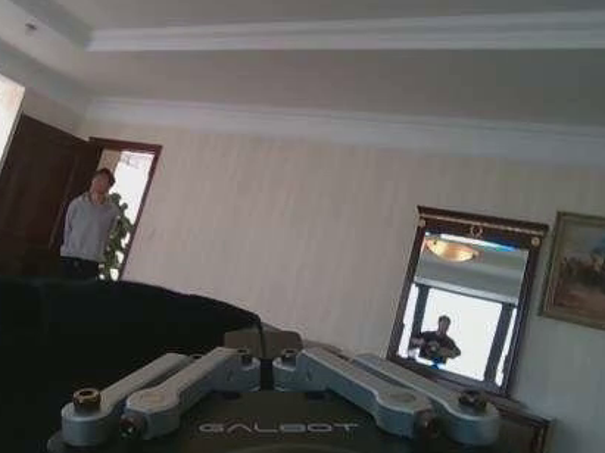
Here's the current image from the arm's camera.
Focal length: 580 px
Between the spot at pixel x=119, y=171 and the spot at pixel x=560, y=65, the greater distance from the camera belongs to the spot at pixel x=119, y=171.
Between the spot at pixel x=105, y=239 and the spot at pixel x=460, y=368, the object deeper in the scene is the spot at pixel x=105, y=239.
In this photo, of the spot at pixel x=128, y=15 and the spot at pixel x=224, y=188, the more distant one is the spot at pixel x=224, y=188.
In camera coordinates, the spot at pixel x=212, y=224 has a depth of 4.50 m.
The spot at pixel x=224, y=188 and the spot at pixel x=560, y=65 are 2.52 m apart.
As the crow flies, the spot at pixel x=460, y=368 to the spot at pixel x=212, y=224 is 2.08 m.
Measured in 3D, the distance from the spot at pixel x=128, y=15 to the spot at pixel x=105, y=239 is 2.05 m.
